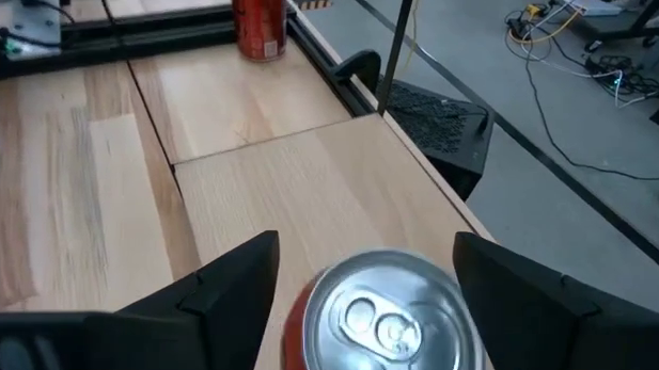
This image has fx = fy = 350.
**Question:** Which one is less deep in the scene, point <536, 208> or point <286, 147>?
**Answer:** Looks like point <286, 147>.

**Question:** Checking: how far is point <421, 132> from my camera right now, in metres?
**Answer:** Maybe 0.82 m.

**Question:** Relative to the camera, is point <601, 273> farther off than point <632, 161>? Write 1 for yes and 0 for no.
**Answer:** 0

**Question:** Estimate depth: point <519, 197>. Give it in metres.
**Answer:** That's 1.49 m.

